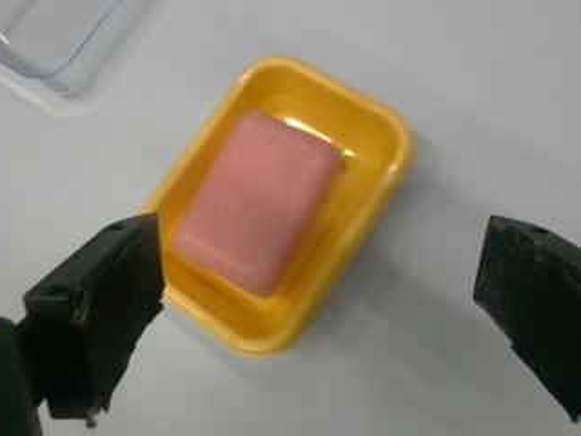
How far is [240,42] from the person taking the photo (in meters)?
0.24

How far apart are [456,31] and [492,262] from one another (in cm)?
18.5

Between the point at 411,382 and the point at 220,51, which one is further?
the point at 220,51

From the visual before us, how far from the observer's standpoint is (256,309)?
188 mm

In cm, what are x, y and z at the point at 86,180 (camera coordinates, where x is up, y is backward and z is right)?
(2.2, -23.1, -12.2)

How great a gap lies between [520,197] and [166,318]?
7.64 inches

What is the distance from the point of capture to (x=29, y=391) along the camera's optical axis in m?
0.05

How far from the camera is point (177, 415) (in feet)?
0.65

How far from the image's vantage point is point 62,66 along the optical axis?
0.822 ft

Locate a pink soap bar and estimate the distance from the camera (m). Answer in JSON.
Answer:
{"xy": [258, 200], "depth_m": 0.174}

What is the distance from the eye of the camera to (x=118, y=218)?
22.3 centimetres

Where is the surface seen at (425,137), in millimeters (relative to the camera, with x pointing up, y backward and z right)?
(44, -215, 73)

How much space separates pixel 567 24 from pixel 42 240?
1.053ft

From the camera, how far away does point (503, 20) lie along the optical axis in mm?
225

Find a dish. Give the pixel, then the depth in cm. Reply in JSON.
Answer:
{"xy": [367, 186], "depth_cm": 19.2}

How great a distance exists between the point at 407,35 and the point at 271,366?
0.652 feet

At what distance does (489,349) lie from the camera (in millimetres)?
189

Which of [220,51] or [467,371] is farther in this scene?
[220,51]

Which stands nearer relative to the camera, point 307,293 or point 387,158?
point 307,293
